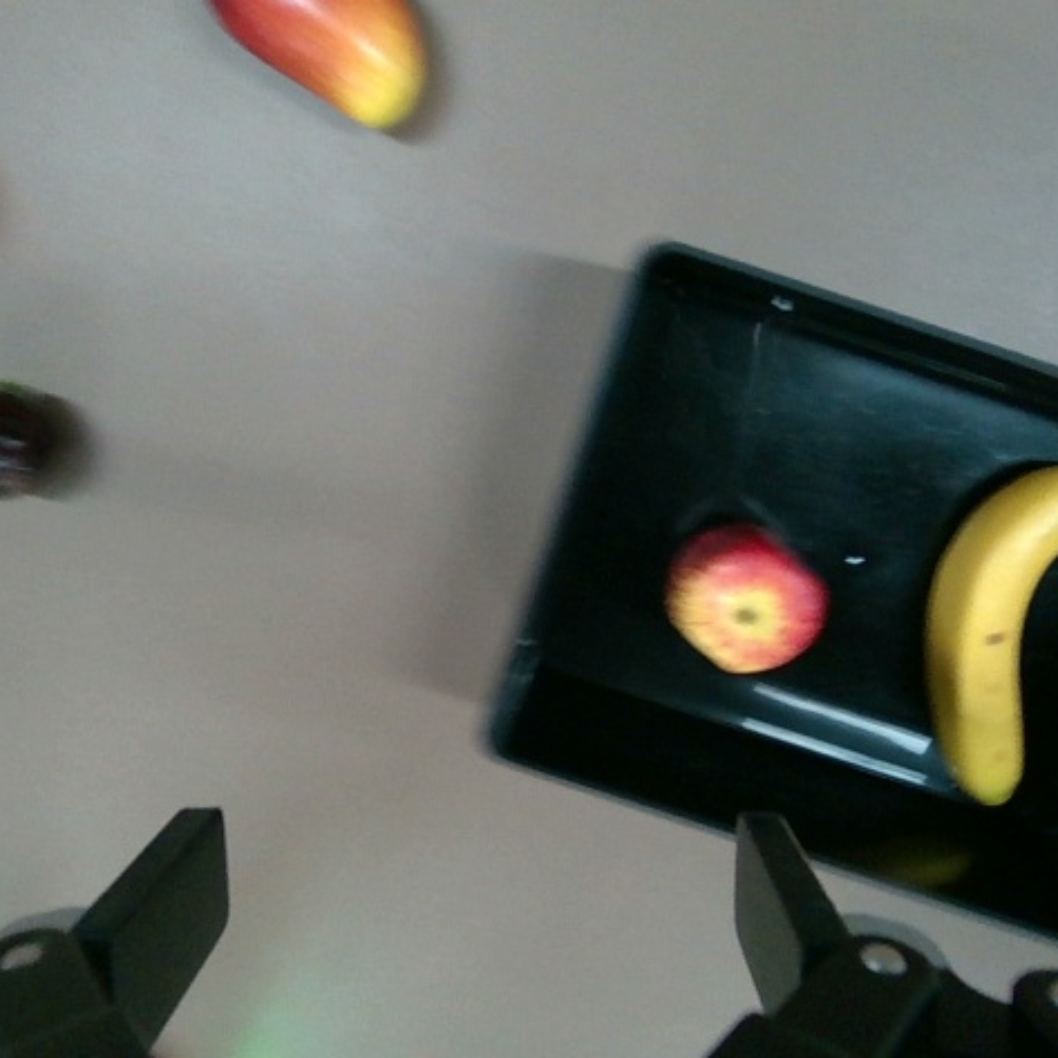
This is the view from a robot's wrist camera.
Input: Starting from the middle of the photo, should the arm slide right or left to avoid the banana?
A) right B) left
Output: B
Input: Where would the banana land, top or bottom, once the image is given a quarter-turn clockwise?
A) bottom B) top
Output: A
